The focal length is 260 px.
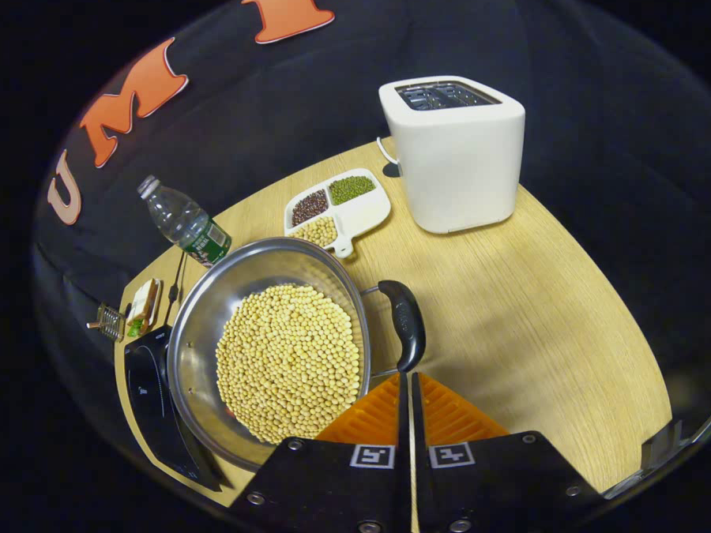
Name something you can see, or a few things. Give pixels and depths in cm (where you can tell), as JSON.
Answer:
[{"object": "wooden table", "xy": [528, 317], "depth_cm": 16.3}, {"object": "pot", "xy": [276, 348], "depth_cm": 23.3}, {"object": "bottle", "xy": [184, 222]}]

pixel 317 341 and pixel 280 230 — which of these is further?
pixel 280 230

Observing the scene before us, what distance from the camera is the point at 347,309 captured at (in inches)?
8.65

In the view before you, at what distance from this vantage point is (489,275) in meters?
0.198

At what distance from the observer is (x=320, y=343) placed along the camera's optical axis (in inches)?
8.58

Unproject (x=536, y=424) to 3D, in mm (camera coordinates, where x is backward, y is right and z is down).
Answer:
(-111, 121, 132)

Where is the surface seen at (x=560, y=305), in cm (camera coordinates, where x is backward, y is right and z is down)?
(-15.4, 16.5, 3.7)

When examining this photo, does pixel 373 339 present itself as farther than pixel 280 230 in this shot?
No

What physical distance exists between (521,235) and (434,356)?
15.6 centimetres

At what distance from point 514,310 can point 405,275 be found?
0.106 m

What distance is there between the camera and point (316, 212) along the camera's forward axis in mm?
339

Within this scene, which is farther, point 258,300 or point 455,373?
point 258,300

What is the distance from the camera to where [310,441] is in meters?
0.066

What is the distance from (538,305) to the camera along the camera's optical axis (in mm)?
163

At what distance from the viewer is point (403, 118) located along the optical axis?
14.5 cm

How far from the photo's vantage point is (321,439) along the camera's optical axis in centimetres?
7.6

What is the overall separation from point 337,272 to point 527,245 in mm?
176

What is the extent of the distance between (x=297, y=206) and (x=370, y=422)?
1.140 feet
